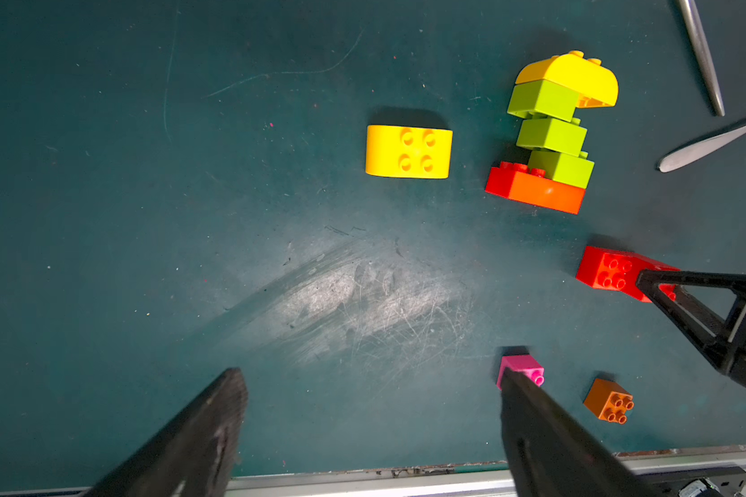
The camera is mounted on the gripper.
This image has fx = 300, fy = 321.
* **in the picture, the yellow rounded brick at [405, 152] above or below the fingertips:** above
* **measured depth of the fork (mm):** 278
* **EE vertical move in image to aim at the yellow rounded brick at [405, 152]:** up
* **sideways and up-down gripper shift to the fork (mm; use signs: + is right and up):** (277, 8)
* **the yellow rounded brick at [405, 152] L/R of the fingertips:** right
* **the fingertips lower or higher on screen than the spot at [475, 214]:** lower
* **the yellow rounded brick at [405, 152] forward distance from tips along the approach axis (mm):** 139
